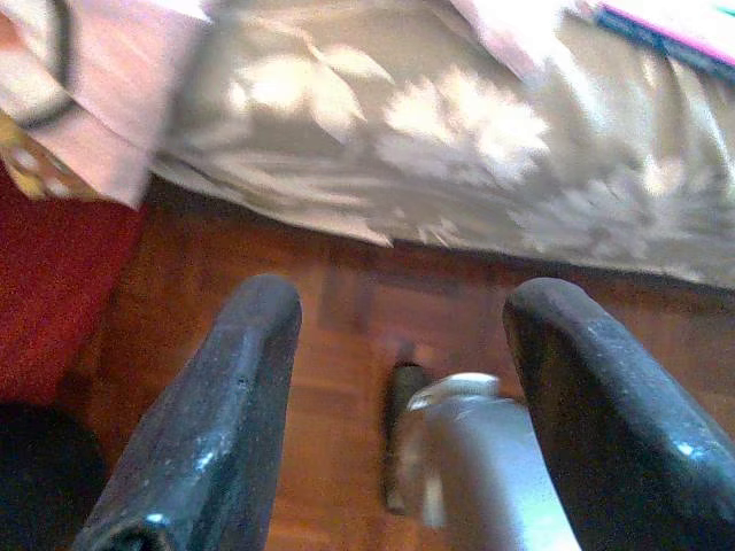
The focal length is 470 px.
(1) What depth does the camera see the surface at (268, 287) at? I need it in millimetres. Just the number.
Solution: 92
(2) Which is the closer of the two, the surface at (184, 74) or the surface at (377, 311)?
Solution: surface at (184, 74)
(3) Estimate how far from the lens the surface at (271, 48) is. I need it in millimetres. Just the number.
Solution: 272
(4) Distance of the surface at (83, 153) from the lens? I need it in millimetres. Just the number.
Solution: 294
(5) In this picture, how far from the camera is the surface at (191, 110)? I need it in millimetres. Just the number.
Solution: 293
